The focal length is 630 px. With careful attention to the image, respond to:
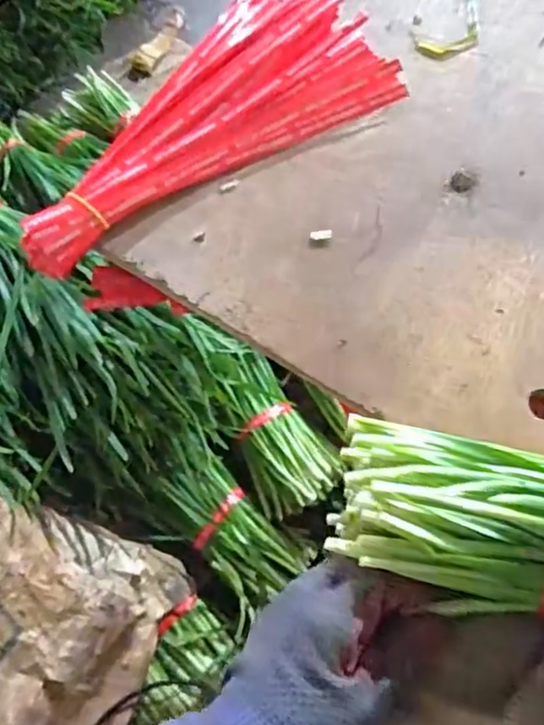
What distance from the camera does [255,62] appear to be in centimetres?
50.6

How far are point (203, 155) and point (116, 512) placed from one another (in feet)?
1.307

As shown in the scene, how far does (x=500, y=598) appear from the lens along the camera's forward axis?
313 mm

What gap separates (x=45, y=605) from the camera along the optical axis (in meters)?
0.590

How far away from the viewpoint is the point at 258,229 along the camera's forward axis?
48.1 centimetres

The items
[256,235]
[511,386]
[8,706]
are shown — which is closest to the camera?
[511,386]

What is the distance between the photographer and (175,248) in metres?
0.474

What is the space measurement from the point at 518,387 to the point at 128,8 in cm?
102.2

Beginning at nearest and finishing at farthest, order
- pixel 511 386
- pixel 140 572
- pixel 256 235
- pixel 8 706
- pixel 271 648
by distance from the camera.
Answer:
pixel 271 648
pixel 511 386
pixel 256 235
pixel 8 706
pixel 140 572

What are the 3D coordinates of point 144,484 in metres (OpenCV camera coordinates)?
(-0.140, 0.135, 0.699)

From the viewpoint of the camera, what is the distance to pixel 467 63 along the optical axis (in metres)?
0.538

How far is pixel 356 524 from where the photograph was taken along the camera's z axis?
1.048ft

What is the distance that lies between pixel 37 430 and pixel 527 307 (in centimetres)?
49.0

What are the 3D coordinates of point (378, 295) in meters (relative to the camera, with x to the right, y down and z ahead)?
(0.077, -0.048, 0.450)

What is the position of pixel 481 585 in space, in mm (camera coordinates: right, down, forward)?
(103, 110, 310)

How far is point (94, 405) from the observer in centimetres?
65.7

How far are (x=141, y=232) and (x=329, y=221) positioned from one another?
14.5 centimetres

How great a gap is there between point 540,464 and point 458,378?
4.24 inches

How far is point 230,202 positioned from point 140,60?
2.466 ft

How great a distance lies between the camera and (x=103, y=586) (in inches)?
24.62

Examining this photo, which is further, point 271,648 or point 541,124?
point 541,124

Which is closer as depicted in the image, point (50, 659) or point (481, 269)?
point (481, 269)
